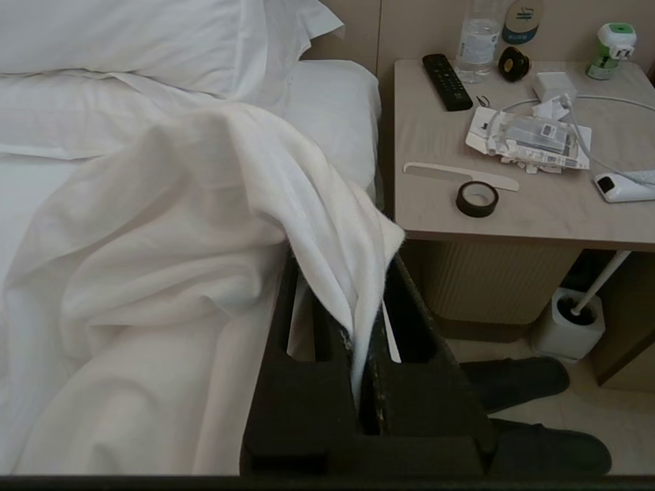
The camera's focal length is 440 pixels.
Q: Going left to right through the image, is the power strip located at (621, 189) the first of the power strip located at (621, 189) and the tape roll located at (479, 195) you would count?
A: no
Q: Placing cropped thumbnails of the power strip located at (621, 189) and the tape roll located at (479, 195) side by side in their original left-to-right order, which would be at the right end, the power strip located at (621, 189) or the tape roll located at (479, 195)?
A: the power strip
